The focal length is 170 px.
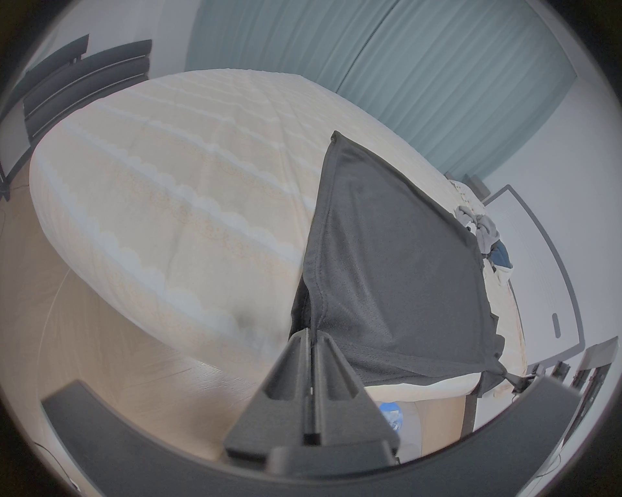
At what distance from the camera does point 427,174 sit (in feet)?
2.166

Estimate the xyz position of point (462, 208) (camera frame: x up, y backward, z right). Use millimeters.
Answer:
(175, -557, 656)

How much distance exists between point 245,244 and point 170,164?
12.5 cm

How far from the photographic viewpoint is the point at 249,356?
0.343 feet

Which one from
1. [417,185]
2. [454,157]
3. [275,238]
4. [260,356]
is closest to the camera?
[260,356]

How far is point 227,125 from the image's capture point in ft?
0.662

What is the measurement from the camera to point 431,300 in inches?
7.94

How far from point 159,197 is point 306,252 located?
14.4 centimetres

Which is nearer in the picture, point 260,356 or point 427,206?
point 260,356

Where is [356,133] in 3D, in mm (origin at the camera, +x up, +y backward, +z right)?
(348, -436, 139)

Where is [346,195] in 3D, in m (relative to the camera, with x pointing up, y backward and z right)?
(0.071, -0.217, 0.048)

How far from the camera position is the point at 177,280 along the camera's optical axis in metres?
0.100

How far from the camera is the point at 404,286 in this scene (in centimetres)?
19.0

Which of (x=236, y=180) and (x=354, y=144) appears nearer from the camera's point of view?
(x=236, y=180)

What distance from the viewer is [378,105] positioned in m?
1.070

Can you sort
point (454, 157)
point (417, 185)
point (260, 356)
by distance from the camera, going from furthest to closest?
point (454, 157)
point (417, 185)
point (260, 356)

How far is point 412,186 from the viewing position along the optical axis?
348mm

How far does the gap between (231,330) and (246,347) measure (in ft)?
0.053

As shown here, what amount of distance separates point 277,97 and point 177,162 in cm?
39.0

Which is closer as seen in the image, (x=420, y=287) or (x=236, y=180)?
(x=236, y=180)

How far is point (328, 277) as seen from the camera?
0.476 ft

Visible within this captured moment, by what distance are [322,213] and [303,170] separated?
83 mm

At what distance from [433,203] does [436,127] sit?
1.415 metres
